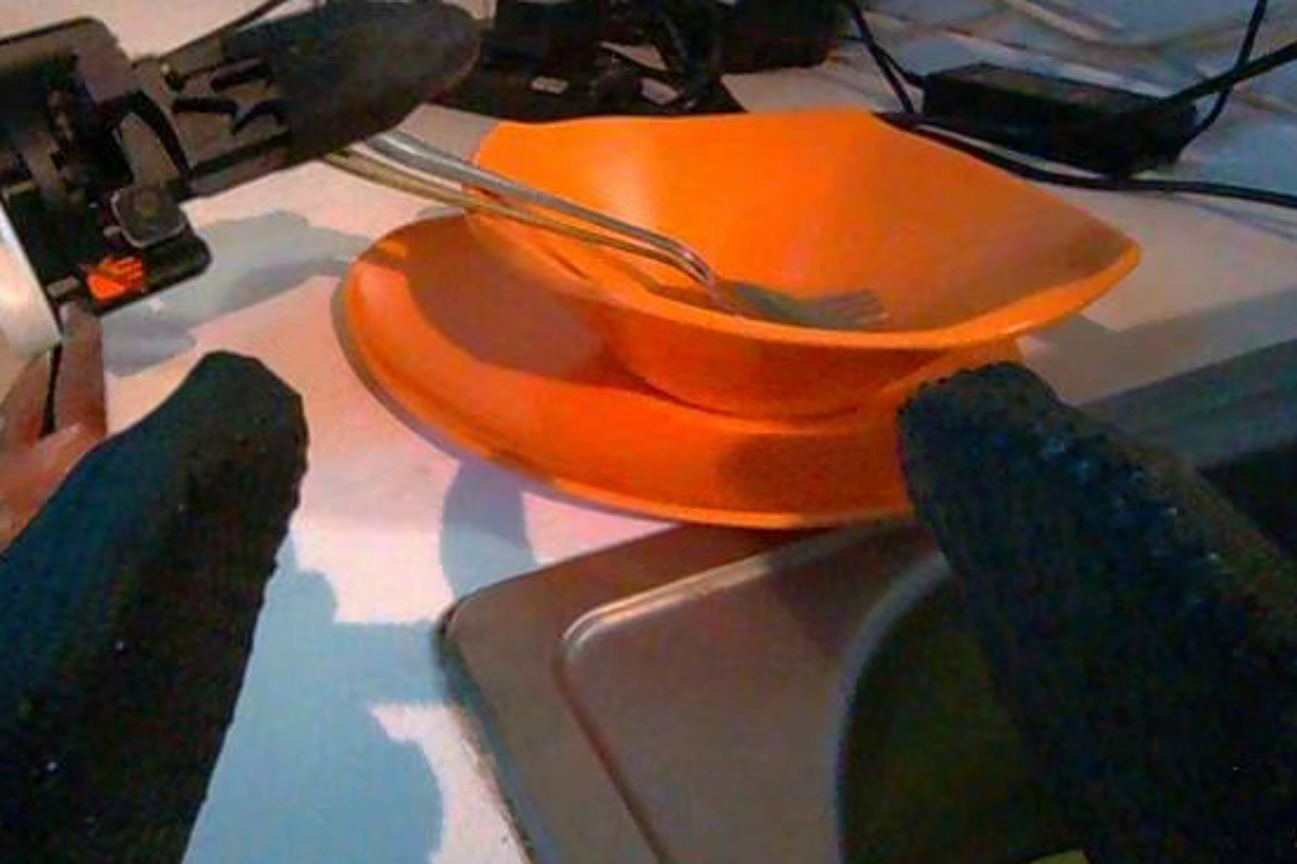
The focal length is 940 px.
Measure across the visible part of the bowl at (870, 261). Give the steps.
Actual size ≈ 15.8 cm
Edge pixels: (523, 273), (1137, 252)
Size in the image = √((1137 - 523)² + (273 - 252)²) = 614 px
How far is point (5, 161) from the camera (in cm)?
19.3
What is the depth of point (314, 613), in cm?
20.8
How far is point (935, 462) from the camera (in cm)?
9.5
